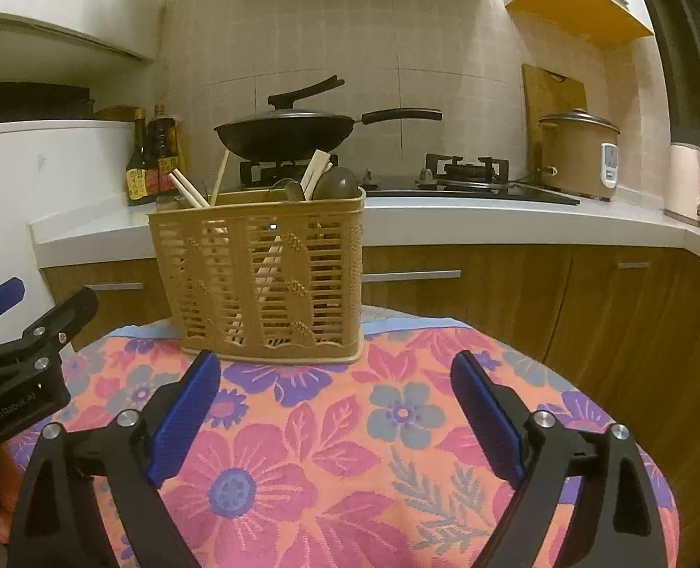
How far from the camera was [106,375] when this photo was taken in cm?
22.7

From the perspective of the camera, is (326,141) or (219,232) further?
(326,141)

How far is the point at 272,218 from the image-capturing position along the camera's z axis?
0.214 meters

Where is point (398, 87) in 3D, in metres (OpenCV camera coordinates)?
(0.156, -0.608, 0.807)

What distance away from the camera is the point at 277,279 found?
9.30 inches

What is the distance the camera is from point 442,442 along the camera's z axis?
0.613 ft

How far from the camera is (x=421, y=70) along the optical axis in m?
0.782

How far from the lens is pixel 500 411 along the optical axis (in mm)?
74

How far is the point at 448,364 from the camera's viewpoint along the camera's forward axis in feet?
0.858

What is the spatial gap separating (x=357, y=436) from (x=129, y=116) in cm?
101.1

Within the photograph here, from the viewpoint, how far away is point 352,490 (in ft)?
0.513

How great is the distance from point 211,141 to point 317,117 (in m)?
0.530

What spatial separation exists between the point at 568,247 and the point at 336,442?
466 mm

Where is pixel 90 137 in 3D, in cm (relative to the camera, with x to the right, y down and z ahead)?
(-63.7, -35.7, 48.6)

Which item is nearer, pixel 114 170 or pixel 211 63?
pixel 114 170

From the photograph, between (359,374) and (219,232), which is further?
(359,374)

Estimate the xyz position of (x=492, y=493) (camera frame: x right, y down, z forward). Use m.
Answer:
(0.089, 0.130, 0.143)

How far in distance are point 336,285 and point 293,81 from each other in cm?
84.3

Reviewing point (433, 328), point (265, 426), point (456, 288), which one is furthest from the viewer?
point (456, 288)

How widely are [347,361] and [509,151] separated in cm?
98.2

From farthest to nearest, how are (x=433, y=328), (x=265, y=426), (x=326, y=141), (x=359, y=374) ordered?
(x=326, y=141) → (x=433, y=328) → (x=359, y=374) → (x=265, y=426)

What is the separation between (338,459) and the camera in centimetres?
17.8

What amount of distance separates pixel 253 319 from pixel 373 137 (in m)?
0.801
